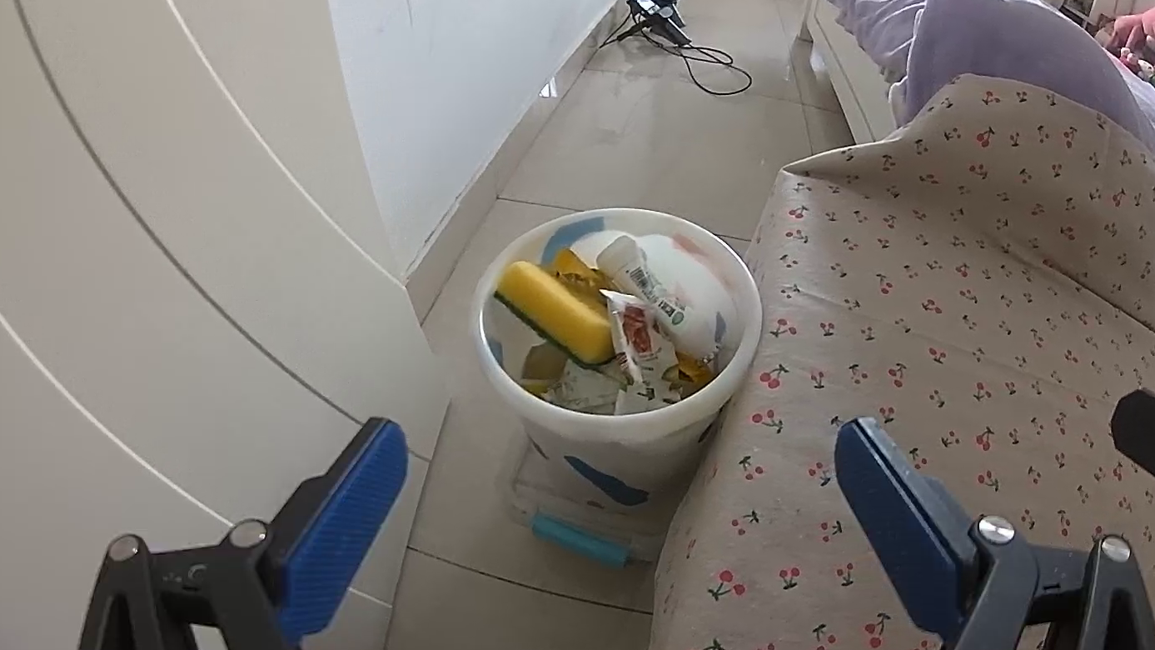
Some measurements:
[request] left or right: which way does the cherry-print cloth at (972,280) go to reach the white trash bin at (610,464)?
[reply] left
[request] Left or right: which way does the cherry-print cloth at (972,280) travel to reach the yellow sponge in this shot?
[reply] left
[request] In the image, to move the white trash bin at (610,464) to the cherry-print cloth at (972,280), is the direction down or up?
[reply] up
